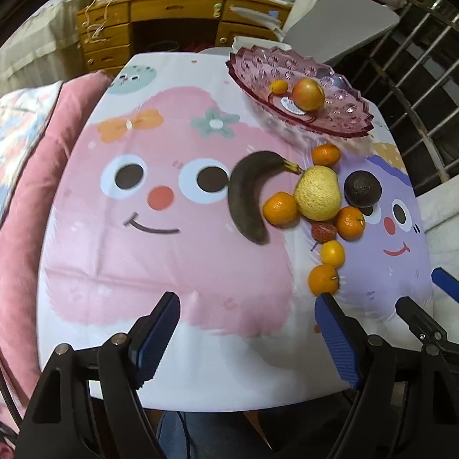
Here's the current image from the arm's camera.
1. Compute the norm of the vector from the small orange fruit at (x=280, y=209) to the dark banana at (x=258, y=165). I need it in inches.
About 2.6 in, straight-line.
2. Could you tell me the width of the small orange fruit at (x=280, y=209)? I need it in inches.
Best guess: 1.6 in.
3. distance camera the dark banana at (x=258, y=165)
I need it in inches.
About 10.2 in from the camera.
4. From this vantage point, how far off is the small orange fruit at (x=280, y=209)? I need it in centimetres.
About 23.8 cm from the camera.
